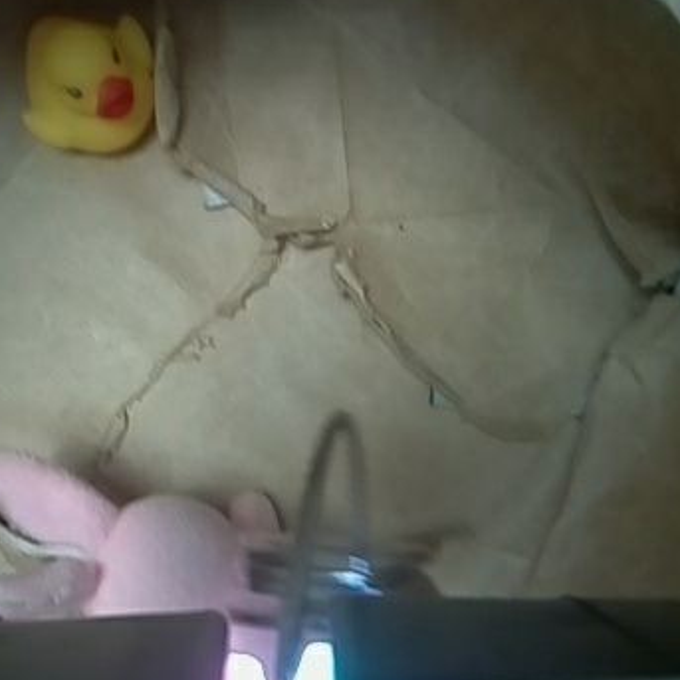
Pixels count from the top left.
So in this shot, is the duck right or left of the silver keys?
Left
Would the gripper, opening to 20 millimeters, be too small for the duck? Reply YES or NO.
YES
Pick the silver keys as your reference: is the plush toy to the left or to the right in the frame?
Left
